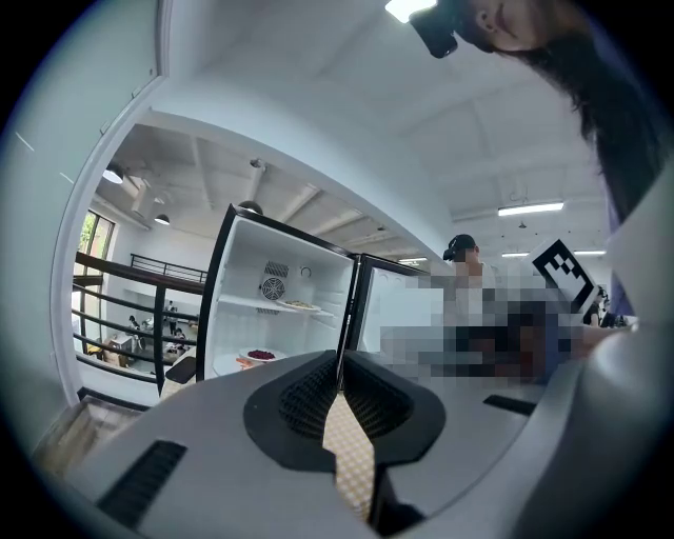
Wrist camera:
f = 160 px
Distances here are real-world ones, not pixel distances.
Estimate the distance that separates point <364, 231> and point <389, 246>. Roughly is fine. About 4 feet.
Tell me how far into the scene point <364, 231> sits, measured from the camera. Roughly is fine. About 15 feet.
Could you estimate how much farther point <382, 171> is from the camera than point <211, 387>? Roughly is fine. About 6 feet.
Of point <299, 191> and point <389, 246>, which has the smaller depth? Point <299, 191>.
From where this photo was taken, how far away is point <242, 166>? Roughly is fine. About 9 feet.
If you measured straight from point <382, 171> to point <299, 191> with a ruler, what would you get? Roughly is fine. About 8 feet.
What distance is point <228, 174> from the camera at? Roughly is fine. About 10 feet.
